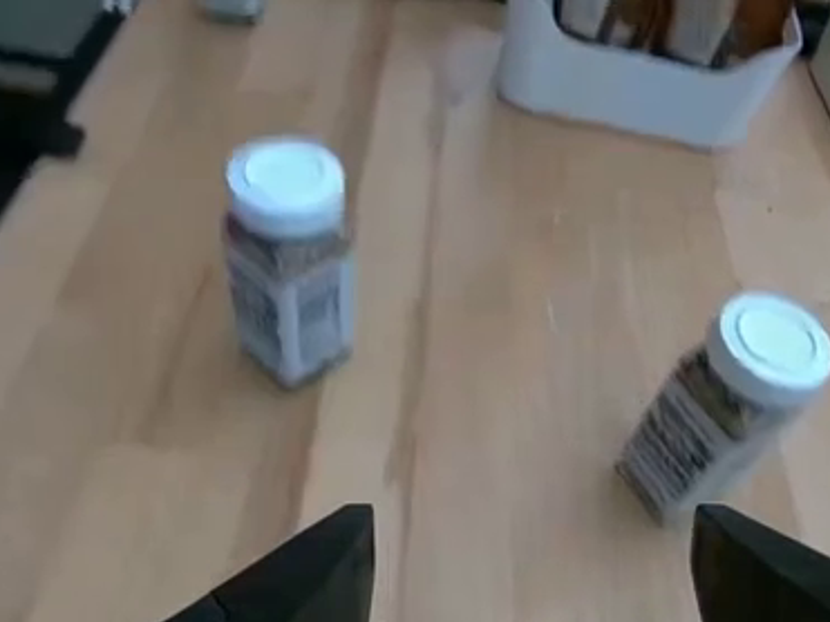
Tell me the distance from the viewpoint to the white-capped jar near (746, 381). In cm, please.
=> 26.1 centimeters
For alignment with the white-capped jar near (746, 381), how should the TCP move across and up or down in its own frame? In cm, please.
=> 9.2 centimeters right, then 2.8 centimeters down
